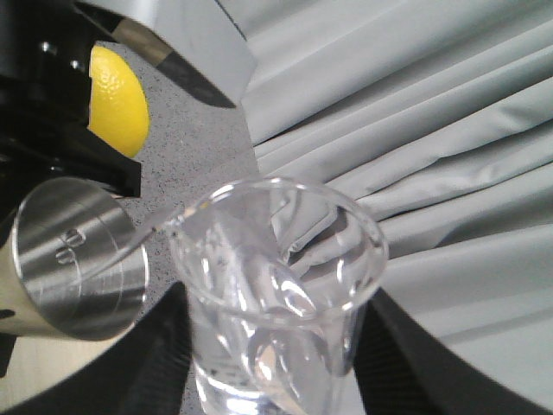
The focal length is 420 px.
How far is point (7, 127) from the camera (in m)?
0.144
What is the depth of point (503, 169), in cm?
51.3
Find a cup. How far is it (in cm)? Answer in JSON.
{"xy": [281, 257], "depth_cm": 12.3}
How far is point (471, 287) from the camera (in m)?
0.541
